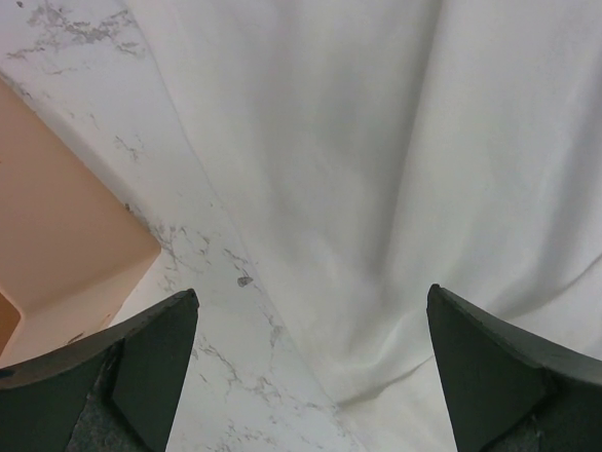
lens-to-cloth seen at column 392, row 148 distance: 18.1 cm
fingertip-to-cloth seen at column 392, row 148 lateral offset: 3.7 cm to the right
